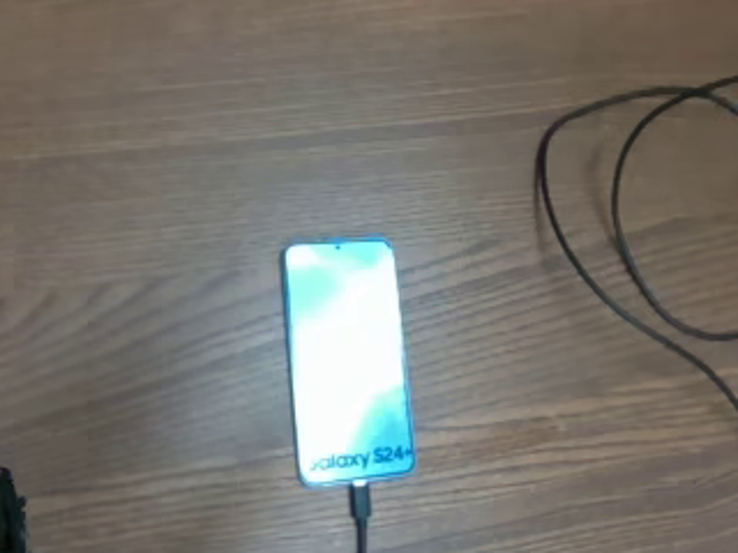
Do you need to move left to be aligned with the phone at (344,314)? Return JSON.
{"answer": true}
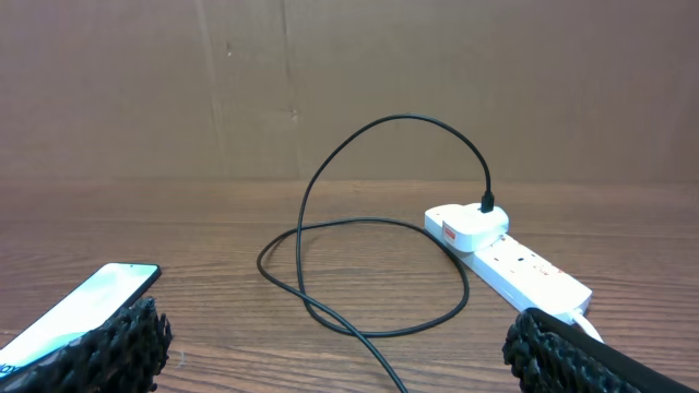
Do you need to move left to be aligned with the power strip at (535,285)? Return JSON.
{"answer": false}
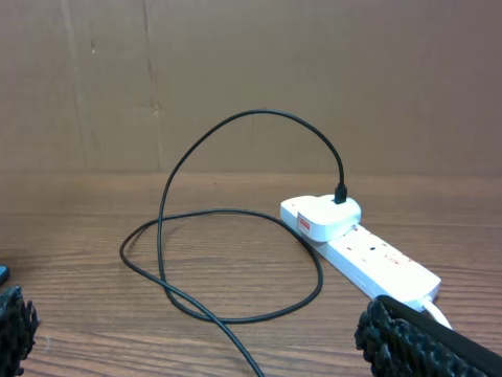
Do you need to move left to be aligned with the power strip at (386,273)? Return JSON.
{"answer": false}
